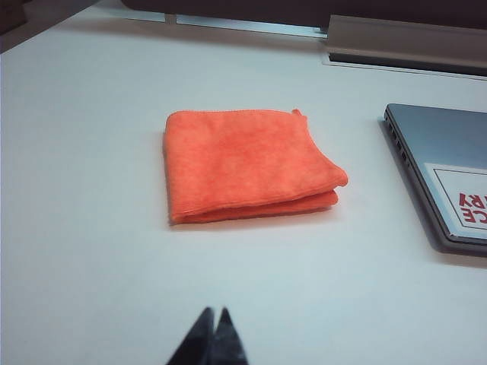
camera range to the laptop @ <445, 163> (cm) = 34
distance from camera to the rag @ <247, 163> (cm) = 32
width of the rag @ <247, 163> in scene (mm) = 152
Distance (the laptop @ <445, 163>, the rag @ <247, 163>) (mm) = 194
